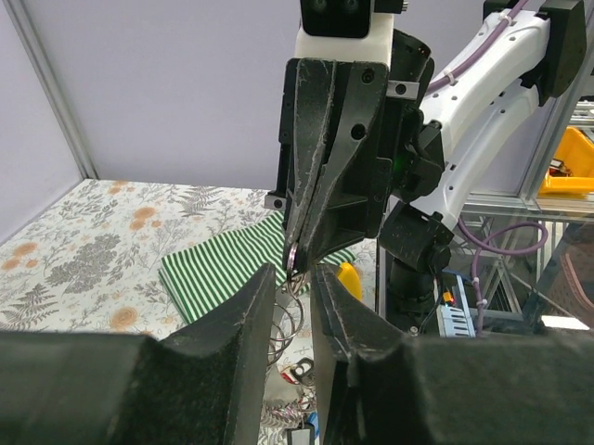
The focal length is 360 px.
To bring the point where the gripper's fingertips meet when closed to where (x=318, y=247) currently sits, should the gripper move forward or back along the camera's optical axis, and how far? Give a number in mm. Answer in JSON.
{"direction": "forward", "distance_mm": 24}

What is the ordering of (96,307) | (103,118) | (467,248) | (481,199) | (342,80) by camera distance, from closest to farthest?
1. (342,80)
2. (96,307)
3. (467,248)
4. (481,199)
5. (103,118)

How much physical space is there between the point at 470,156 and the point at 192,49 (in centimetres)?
56.0

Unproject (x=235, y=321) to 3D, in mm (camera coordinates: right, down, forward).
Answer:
(-15, 22, 85)

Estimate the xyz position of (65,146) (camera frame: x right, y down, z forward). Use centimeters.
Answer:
(-55.9, -19.5, 85.4)

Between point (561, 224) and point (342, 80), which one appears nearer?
point (342, 80)

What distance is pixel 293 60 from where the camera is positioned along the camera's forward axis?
211 millimetres

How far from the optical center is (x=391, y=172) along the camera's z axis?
0.707ft

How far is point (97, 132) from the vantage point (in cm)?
85.3

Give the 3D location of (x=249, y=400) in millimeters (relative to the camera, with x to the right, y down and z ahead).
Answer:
(-11, 38, 78)

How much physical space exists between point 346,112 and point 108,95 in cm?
78.4

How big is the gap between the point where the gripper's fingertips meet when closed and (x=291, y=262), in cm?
0.6

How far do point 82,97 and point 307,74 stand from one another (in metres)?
0.810

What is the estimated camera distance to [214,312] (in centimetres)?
9.2

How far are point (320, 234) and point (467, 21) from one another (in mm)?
632

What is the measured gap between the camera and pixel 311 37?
0.208 metres

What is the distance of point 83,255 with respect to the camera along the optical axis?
0.654m

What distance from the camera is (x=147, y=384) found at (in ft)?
0.114

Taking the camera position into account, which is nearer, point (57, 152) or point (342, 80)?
point (342, 80)

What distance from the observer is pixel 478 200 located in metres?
0.745

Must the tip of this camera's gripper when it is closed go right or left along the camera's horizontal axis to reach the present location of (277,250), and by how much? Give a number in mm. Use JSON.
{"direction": "left", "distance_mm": 35}

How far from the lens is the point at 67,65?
765 mm

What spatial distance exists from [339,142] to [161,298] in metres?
0.472

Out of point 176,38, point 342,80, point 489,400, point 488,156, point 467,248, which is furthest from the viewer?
point 176,38

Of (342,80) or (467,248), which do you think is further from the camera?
(467,248)

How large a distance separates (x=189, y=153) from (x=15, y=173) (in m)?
0.352

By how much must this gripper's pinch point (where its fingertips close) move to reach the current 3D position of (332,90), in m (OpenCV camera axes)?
(0.022, -0.094, 0.048)
